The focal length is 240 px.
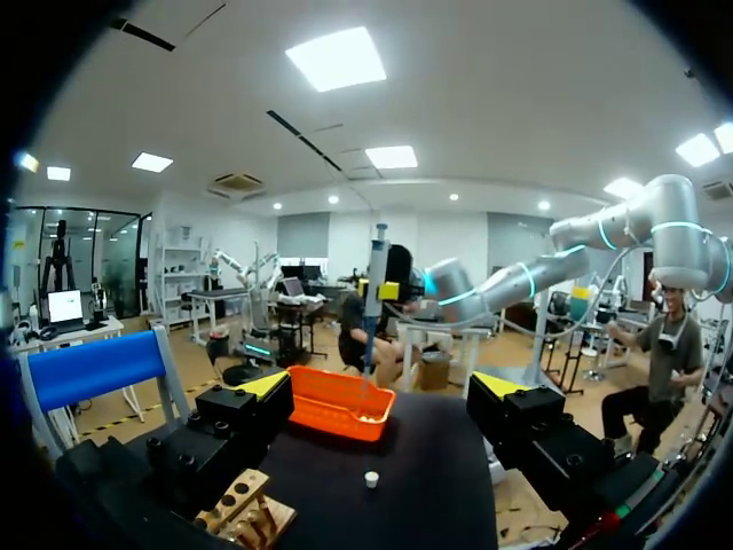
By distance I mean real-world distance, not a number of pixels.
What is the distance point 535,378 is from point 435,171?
3087 mm

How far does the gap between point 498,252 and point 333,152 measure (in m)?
3.97

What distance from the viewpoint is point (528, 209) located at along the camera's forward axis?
4189mm

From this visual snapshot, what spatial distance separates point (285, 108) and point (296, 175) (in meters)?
1.89

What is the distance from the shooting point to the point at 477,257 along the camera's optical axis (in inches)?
195.86

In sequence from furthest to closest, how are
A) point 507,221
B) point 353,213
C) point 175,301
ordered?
1. point 353,213
2. point 507,221
3. point 175,301

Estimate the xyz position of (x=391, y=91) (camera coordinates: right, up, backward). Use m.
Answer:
(0.107, 1.646, -1.556)

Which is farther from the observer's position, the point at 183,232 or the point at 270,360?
the point at 183,232

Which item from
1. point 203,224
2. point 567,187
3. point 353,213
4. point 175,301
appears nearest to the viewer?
point 567,187

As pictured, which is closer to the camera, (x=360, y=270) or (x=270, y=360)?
(x=270, y=360)

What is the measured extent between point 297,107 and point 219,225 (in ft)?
12.37

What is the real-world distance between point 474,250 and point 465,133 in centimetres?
317.8

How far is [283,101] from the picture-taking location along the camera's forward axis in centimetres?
158.9

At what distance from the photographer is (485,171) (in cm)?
306.0

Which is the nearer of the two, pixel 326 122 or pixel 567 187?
pixel 326 122

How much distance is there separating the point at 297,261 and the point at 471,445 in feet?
19.41

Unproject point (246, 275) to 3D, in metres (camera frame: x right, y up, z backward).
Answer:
(-1.571, 0.134, -2.608)

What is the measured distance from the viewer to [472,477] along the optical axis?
0.33 meters

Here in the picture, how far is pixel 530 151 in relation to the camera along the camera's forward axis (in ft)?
7.18

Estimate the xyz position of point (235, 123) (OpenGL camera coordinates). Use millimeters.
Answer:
(-1478, 1693, -1763)

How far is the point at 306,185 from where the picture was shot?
3.99 m

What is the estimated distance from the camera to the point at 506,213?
475.6cm

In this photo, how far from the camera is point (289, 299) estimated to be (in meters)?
2.30
